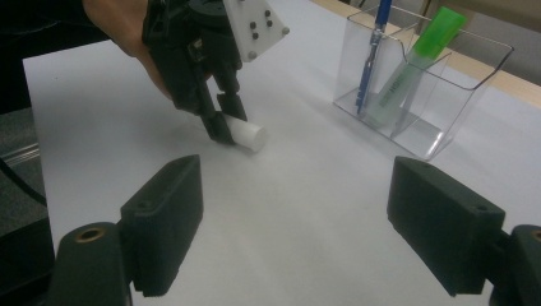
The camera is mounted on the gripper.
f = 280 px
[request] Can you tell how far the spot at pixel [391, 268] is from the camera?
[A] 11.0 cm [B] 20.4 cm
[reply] B
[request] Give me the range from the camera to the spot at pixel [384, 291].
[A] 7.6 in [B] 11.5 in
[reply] A
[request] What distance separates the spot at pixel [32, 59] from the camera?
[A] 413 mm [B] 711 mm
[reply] A
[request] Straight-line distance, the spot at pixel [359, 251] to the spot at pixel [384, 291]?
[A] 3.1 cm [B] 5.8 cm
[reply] A
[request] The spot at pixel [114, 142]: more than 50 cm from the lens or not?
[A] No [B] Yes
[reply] A
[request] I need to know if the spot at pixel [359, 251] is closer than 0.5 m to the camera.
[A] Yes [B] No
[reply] A
